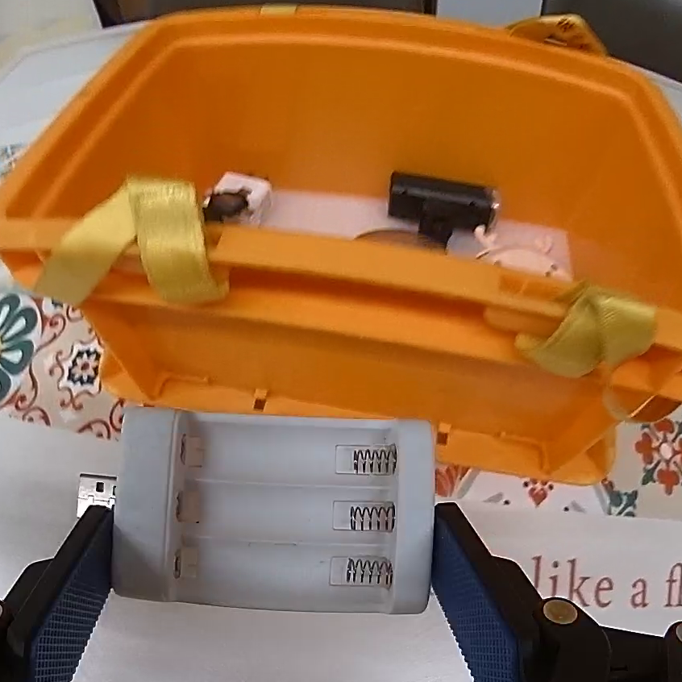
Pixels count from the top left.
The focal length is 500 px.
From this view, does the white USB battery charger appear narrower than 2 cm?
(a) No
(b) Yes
a
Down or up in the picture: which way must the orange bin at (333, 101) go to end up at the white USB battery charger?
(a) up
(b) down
b
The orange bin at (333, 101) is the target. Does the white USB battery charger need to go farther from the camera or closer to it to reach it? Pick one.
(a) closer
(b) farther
b
